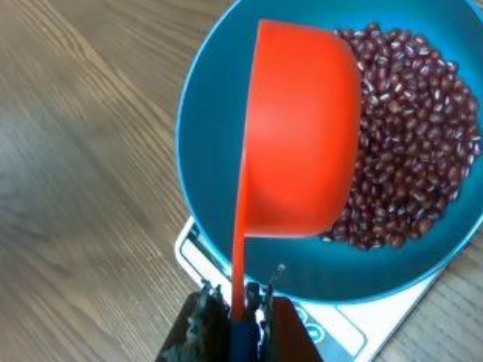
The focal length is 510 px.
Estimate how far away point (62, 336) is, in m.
0.430
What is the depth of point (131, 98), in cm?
43.7
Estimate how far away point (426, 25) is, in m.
0.264
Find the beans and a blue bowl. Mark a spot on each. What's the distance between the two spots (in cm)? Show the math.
Beans: at (416, 148), depth: about 26.0 cm
Blue bowl: at (216, 64), depth: about 28.4 cm
Gap in the image plane: about 11.5 cm
Depth gap = 28.4 - 26.0 = 2.4 cm
Straight-line distance = sqrt(gap in the image plane^2 + depth gap^2) = sqrt(11.5^2 + 2.4^2) = 11.7 cm
